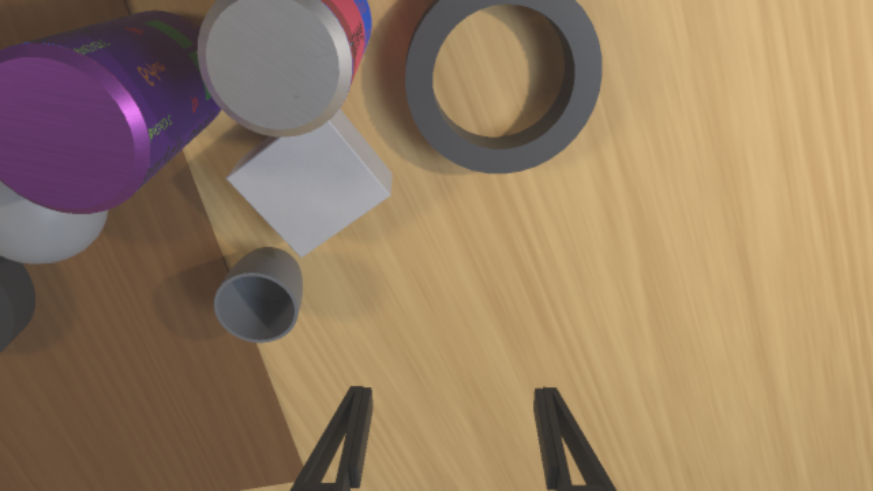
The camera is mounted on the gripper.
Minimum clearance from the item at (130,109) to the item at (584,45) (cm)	9.7
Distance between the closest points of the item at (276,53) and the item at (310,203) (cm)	1.2
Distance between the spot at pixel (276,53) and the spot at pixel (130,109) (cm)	6.3
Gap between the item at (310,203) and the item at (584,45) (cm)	3.3
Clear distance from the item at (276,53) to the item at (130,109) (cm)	3.1
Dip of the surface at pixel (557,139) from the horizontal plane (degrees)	0
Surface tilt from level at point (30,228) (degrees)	22
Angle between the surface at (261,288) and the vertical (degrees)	89
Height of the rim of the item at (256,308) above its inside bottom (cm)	3.9
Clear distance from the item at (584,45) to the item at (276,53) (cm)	2.1
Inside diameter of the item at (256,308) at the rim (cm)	4.5
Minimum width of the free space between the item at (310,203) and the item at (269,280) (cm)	1.7
